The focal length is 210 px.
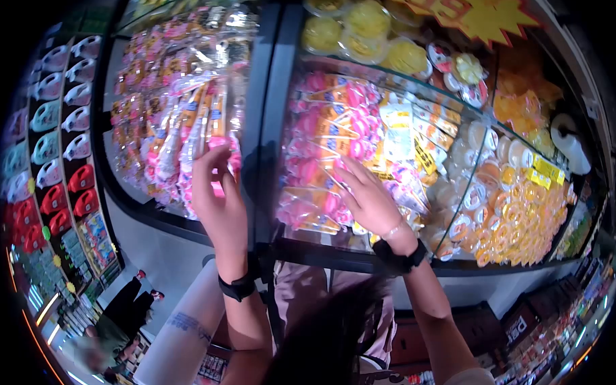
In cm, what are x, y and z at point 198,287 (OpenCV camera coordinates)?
(-20.8, 17.8, 32.4)

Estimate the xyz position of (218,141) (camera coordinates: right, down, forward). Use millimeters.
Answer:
(-166, -94, 353)

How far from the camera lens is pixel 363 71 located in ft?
1.229

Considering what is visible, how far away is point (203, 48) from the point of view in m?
0.322

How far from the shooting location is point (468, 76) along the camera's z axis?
23.5cm

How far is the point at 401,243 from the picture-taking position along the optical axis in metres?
0.292

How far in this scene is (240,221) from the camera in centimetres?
23.3

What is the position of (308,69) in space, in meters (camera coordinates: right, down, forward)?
(0.000, -0.270, 0.398)

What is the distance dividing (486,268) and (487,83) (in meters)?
0.520

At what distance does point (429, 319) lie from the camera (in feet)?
0.885

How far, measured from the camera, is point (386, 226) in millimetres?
305

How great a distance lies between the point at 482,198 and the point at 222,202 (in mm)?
509

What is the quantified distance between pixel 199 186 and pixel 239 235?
0.248 ft

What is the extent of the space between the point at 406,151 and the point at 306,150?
8.69 inches

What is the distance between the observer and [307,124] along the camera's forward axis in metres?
0.416

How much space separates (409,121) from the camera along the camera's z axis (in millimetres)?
380
